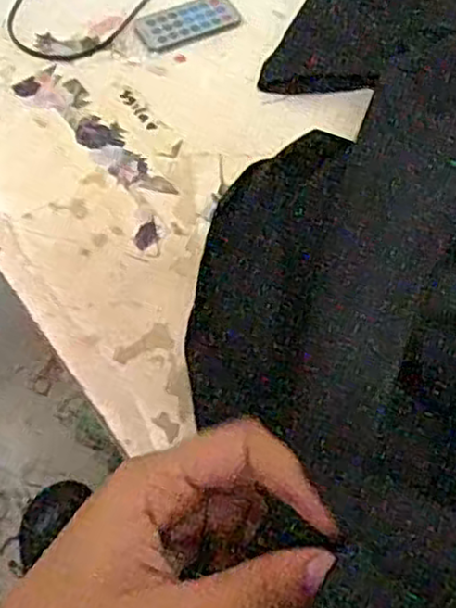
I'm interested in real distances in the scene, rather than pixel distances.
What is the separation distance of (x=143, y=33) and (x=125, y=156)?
12.3cm

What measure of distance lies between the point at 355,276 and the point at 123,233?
16.5 centimetres

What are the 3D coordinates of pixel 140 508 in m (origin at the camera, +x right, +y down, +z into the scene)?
(-0.029, 0.067, 0.246)

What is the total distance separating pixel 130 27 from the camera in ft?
1.864

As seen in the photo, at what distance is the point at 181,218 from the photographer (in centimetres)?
49.1

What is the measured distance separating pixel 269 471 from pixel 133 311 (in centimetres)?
22.8

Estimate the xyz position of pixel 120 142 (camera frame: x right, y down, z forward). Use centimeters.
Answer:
(-7.9, -12.0, 52.1)

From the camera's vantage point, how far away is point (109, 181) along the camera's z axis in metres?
0.505

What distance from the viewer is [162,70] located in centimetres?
55.4

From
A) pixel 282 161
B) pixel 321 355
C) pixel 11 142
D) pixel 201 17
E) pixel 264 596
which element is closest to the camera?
pixel 264 596

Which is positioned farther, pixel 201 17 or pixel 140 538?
pixel 201 17

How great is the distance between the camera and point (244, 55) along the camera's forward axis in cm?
55.7

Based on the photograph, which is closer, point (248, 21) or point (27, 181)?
point (27, 181)

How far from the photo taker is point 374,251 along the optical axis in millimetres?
420

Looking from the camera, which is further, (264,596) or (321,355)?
(321,355)

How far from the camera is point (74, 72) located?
0.551 metres

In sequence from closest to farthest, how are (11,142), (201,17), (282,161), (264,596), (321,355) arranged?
(264,596)
(321,355)
(282,161)
(11,142)
(201,17)

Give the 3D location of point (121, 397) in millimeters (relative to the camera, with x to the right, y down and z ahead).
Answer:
(-62, 54, 432)

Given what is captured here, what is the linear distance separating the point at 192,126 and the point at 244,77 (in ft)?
0.210

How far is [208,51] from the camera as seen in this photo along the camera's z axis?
1.843ft

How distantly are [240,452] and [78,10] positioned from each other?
0.455 meters

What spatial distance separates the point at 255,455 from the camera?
252 millimetres

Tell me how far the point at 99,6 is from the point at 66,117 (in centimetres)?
11.6
